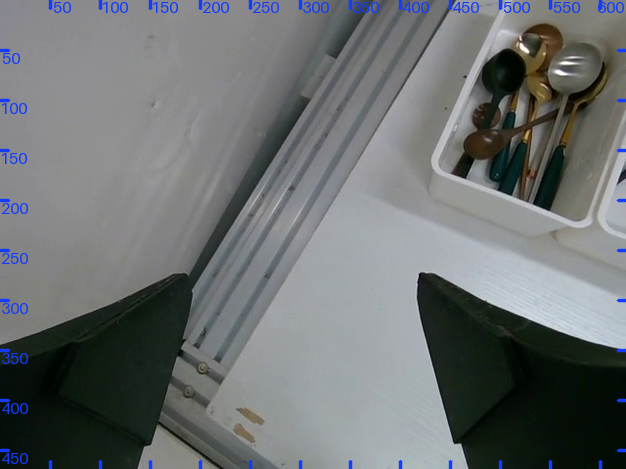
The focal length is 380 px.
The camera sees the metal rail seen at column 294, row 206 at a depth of 47 centimetres.
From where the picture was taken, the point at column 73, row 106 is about 24 centimetres away.
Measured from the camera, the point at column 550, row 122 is 42 centimetres away.
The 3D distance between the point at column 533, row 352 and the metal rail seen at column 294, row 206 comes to 41 centimetres.
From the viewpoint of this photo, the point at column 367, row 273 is 42 centimetres away.
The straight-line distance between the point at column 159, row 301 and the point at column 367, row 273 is 32 centimetres.
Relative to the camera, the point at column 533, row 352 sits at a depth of 7 centimetres.
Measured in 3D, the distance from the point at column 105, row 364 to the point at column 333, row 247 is 35 centimetres.
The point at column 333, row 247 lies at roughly 43 centimetres from the camera.
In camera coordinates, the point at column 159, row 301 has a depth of 12 centimetres.
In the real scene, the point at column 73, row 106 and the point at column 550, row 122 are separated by 46 centimetres, point to point.
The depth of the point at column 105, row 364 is 9 centimetres.
